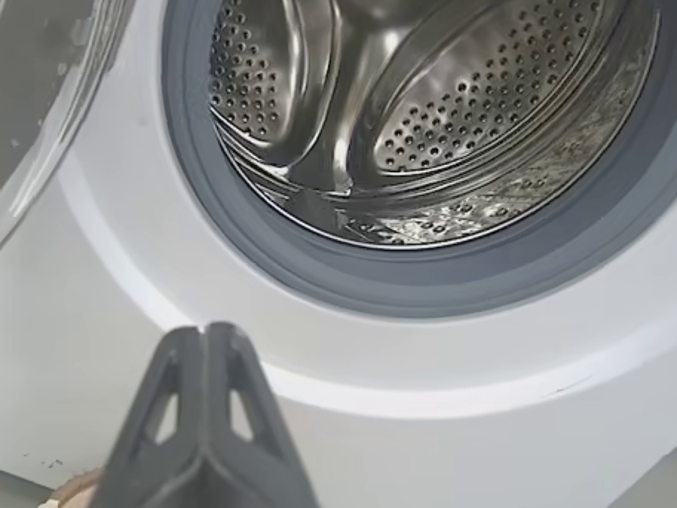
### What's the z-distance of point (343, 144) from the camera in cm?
About 87 cm from the camera.

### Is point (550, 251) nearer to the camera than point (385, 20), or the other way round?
Point (550, 251), by the look of it.

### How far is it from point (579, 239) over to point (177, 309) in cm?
Straight line: 29 cm.

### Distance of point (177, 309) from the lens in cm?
54 cm.

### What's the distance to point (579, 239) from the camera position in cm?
I'd say 53 cm.

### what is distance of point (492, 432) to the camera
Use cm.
Approximately 59 cm.

